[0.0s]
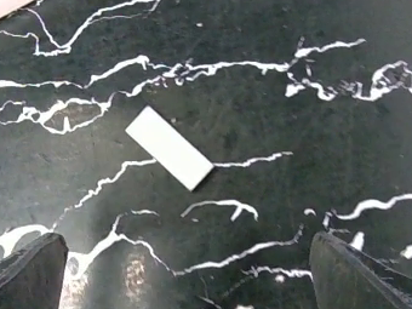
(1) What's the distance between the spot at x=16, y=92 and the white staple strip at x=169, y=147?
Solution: About 6.1 cm.
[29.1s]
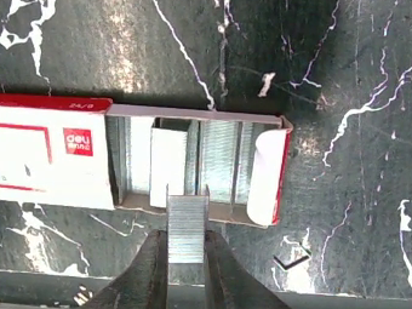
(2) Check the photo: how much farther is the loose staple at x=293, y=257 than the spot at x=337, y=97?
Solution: About 3.3 cm.
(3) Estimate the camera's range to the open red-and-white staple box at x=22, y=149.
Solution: About 16.5 cm.
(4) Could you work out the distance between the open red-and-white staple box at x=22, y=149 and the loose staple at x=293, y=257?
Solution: About 11.0 cm.
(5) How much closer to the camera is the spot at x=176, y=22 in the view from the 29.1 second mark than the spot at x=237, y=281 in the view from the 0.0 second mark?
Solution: 2.6 cm.
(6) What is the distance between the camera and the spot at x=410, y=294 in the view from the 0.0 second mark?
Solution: About 9.5 cm.
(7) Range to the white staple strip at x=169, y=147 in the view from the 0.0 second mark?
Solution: About 17.2 cm.
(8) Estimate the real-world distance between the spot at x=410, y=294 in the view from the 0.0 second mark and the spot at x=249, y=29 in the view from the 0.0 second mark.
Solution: About 11.3 cm.
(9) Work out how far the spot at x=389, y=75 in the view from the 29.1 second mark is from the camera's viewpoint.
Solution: About 14.9 cm.
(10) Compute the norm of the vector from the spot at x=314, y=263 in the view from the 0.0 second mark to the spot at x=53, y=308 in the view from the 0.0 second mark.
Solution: About 7.9 cm.
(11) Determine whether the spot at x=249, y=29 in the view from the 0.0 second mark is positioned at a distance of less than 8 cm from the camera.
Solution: No.
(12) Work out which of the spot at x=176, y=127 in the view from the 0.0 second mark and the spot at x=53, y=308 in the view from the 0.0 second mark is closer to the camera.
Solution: The spot at x=53, y=308 in the view from the 0.0 second mark.
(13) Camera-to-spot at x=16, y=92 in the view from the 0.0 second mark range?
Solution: About 17.6 cm.
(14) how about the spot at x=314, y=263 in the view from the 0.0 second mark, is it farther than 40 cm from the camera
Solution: No.
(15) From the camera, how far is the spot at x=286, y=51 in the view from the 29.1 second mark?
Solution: About 14.9 cm.
